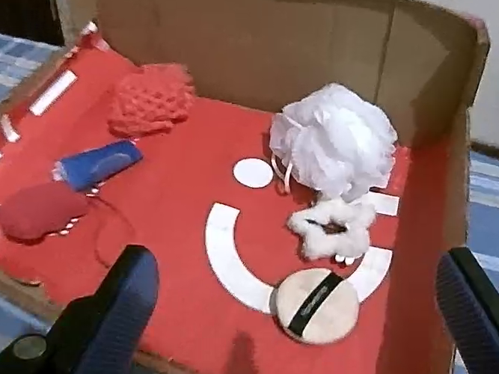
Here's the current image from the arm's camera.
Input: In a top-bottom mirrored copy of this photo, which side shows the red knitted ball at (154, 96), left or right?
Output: left
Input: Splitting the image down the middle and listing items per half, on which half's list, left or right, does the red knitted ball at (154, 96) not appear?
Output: right
